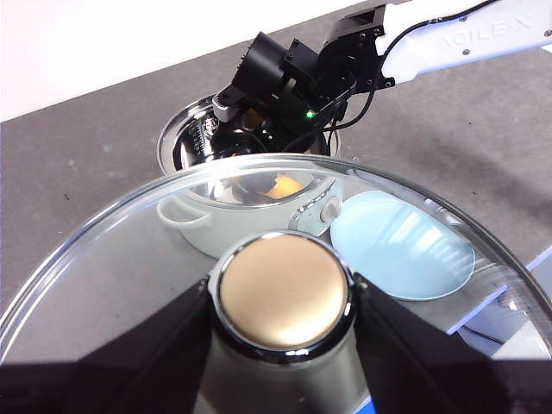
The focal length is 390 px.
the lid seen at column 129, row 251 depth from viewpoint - 51 cm
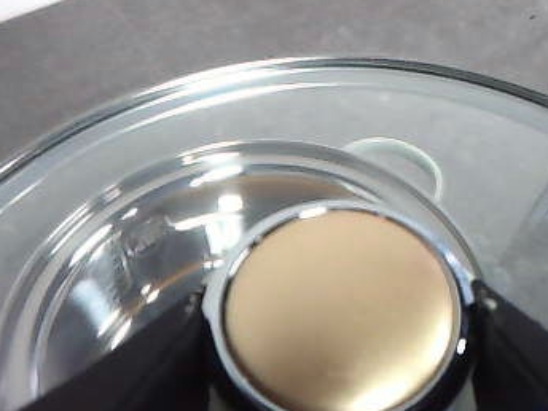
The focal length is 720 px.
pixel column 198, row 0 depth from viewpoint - 72 cm
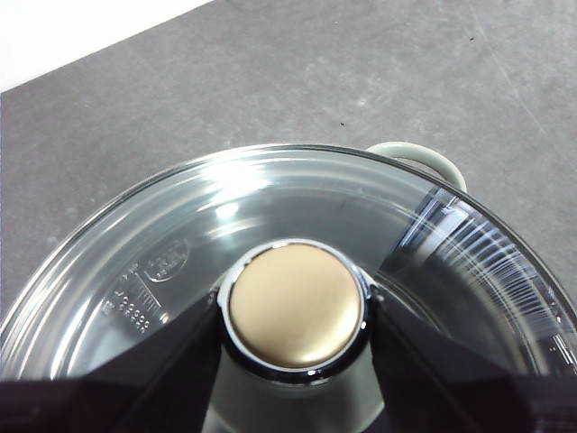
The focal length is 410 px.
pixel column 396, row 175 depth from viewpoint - 21 cm
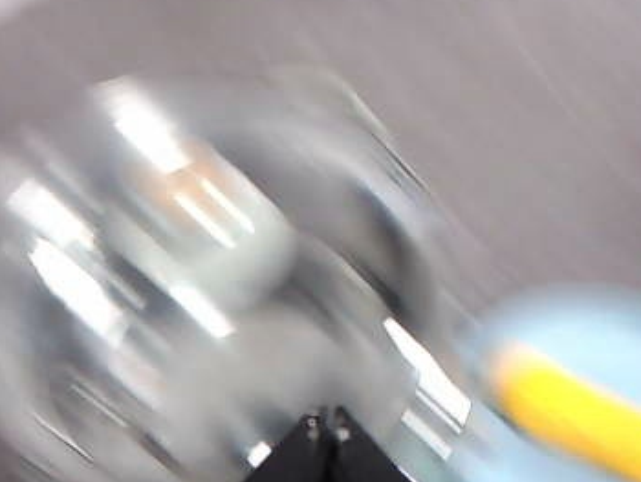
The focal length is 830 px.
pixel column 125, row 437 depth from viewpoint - 45 cm
